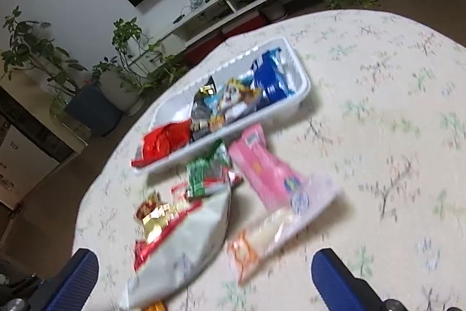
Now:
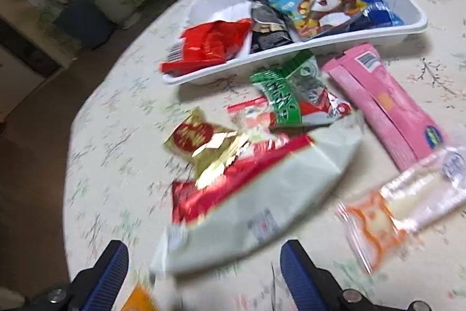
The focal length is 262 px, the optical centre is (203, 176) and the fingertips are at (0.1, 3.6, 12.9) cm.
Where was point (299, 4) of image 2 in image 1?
[219, 102]
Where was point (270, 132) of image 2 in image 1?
[189, 202]
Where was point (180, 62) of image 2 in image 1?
[142, 159]
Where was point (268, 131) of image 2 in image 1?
[188, 201]
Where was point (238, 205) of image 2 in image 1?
[163, 252]
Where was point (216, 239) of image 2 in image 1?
[155, 278]
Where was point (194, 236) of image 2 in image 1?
[141, 277]
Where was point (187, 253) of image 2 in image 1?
[139, 290]
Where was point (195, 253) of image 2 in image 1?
[144, 289]
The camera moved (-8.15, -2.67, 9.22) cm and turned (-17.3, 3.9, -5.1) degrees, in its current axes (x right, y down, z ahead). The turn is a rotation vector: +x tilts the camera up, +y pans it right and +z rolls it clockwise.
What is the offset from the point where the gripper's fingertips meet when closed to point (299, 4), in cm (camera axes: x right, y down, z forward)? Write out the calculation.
Match in image 1: (219, 102)
Lens distortion: too large to triangulate
Depth by eye ≈ 19.7 cm
Right of the camera ≈ 9.1 cm
Down from the camera ≈ -16.3 cm
From the fingertips = (right, down, depth) - fingertips = (9.1, -16.3, 19.7) - (0.1, 3.6, 12.9) = (9.0, -19.9, 6.8) cm
Would closing now pinch that exact spot? no
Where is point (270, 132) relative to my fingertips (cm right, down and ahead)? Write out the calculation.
Match in image 1: (189, 202)
Lens distortion: small
Corrected for the turn = (189, 202) rotated by (17.3, -3.9, 5.1) degrees = (172, 120)
Parallax in x = 172 - 270 = -98 px
Pixels from centre = 172 - 203 = -31 px
Depth = (focal length · move right - pixels from centre · move ahead) / parallax = (262 · (-8.15) - (-31) · 9.22) / (-98) = (-2135.3 - (-285.82)) / (-98) = -1849.48 / (-98) = 18.9 cm
Right of the camera ≈ 5.0 cm
Down from the camera ≈ -3.3 cm
From the fingertips = (right, down, depth) - fingertips = (5.0, -3.3, 18.9) - (0.1, 3.6, 12.9) = (4.9, -6.9, 6.0) cm
Would closing now pinch that exact spot? no
